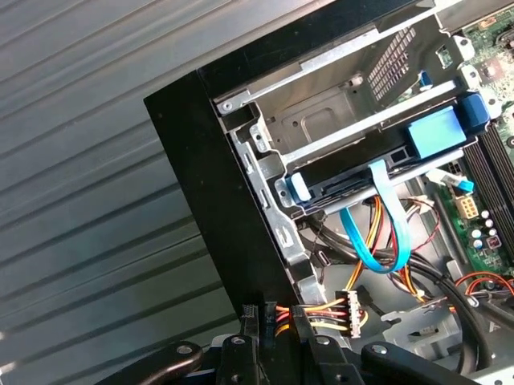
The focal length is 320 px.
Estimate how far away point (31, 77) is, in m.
0.375
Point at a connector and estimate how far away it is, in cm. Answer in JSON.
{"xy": [467, 206], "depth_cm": 29.7}
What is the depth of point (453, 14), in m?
0.267
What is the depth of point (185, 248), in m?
0.358
